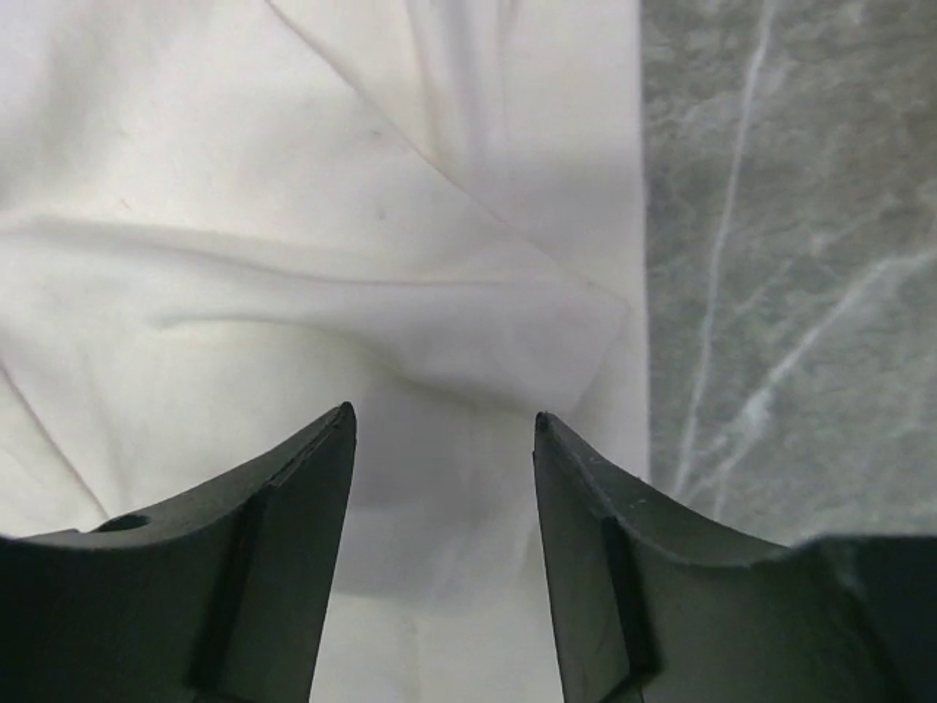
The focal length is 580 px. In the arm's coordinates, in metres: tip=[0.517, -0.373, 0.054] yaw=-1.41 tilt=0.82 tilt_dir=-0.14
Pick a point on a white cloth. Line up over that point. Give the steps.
White cloth: pixel (281, 211)
Where the gripper would land: (418, 401)
Offset right in the picture ≈ -0.039 m
Offset up in the picture ≈ 0.057 m
Picture right, in the arm's axes = (cos(yaw), sin(yaw)) = (cos(-1.41), sin(-1.41)) = (0.160, -0.987)
Picture up, in the arm's axes = (-sin(yaw), cos(yaw)) = (0.987, 0.160)
Move = offset right · picture right + offset up · picture up = -0.039 · (0.160, -0.987) + 0.057 · (0.987, 0.160) = (0.050, 0.048) m
Goal = tip + move = (0.517, -0.373) + (0.050, 0.048) = (0.567, -0.325) m
Distance to move = √(0.050² + 0.048²) = 0.069 m
Lined up to begin with (within 0.02 m)? 0.069 ≥ 0.02, so no
